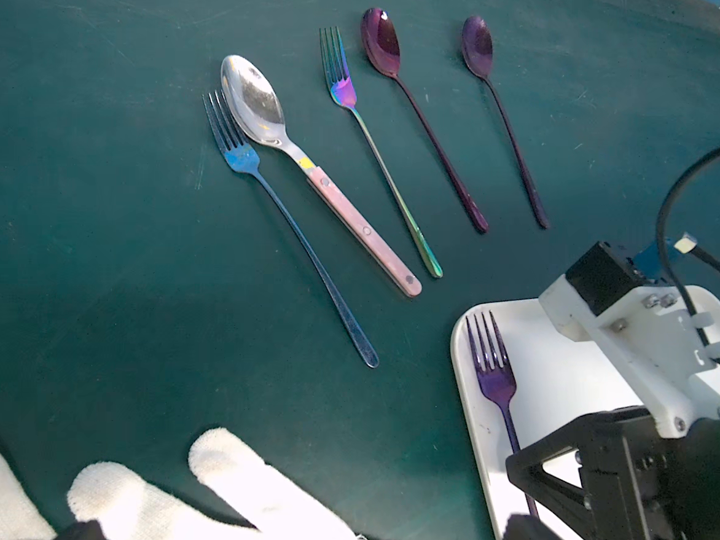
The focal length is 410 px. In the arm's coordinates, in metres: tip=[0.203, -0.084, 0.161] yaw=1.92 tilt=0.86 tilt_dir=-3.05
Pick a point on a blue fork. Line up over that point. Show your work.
Blue fork: pixel (236, 150)
Going straight down, the gripper lands at: (227, 475)
Gap right in the picture ~ -0.007 m (measured parallel to the ground, though from here the point appears right of the landing spot)
Gap up in the picture ~ 0.199 m
Picture right, in the arm's axes = (cos(yaw), sin(yaw)) = (cos(1.92), sin(1.92)) = (-0.342, 0.940)
Picture up, in the arm's axes = (-sin(yaw), cos(yaw)) = (-0.940, -0.342)
Move = gap right * picture right + gap up * picture up = -0.007 * (-0.342, 0.940) + 0.199 * (-0.940, -0.342) = (-0.185, -0.075) m
New position = tip + move = (0.203, -0.084) + (-0.185, -0.075) = (0.018, -0.159) m
Distance to move = sqrt((-0.185)**2 + (-0.075)**2) = 0.200 m
Lined up before moving (within 0.02 m)? 0.200 >= 0.02, so no
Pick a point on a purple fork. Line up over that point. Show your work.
Purple fork: pixel (491, 360)
Going straight down, the gripper lands at: (227, 475)
Gap right in the picture ~ 0.183 m
Gap up in the picture ~ 0.068 m
Picture right, in the arm's axes = (cos(yaw), sin(yaw)) = (cos(1.92), sin(1.92)) = (-0.342, 0.940)
Picture up, in the arm's axes = (-sin(yaw), cos(yaw)) = (-0.940, -0.342)
Move = gap right * picture right + gap up * picture up = 0.183 * (-0.342, 0.940) + 0.068 * (-0.940, -0.342) = (-0.127, 0.149) m
New position = tip + move = (0.203, -0.084) + (-0.127, 0.149) = (0.076, 0.065) m
Distance to move = sqrt((-0.127)**2 + 0.149**2) = 0.196 m
Lined up before moving (within 0.02 m)? 0.196 >= 0.02, so no
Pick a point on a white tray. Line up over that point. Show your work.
White tray: pixel (568, 380)
Going straight down, the gripper lands at: (227, 475)
Gap right in the picture ~ 0.254 m
Gap up in the picture ~ 0.058 m
Picture right, in the arm's axes = (cos(yaw), sin(yaw)) = (cos(1.92), sin(1.92)) = (-0.342, 0.940)
Picture up, in the arm's axes = (-sin(yaw), cos(yaw)) = (-0.940, -0.342)
Move = gap right * picture right + gap up * picture up = 0.254 * (-0.342, 0.940) + 0.058 * (-0.940, -0.342) = (-0.141, 0.219) m
New position = tip + move = (0.203, -0.084) + (-0.141, 0.219) = (0.062, 0.135) m
Distance to move = sqrt((-0.141)**2 + 0.219**2) = 0.260 m
Lined up before moving (within 0.02 m)? 0.260 >= 0.02, so no
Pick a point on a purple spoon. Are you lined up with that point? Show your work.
Purple spoon: pixel (380, 40)
Going straight down, the gripper lands at: (227, 475)
Gap right in the picture ~ 0.109 m
Gap up in the picture ~ 0.324 m
Picture right, in the arm's axes = (cos(yaw), sin(yaw)) = (cos(1.92), sin(1.92)) = (-0.342, 0.940)
Picture up, in the arm's axes = (-sin(yaw), cos(yaw)) = (-0.940, -0.342)
Move = gap right * picture right + gap up * picture up = 0.109 * (-0.342, 0.940) + 0.324 * (-0.940, -0.342) = (-0.342, -0.008) m
New position = tip + move = (0.203, -0.084) + (-0.342, -0.008) = (-0.139, -0.092) m
Distance to move = sqrt((-0.342)**2 + (-0.008)**2) = 0.342 m
Lined up (within 0.02 m)? 0.342 >= 0.02, so no
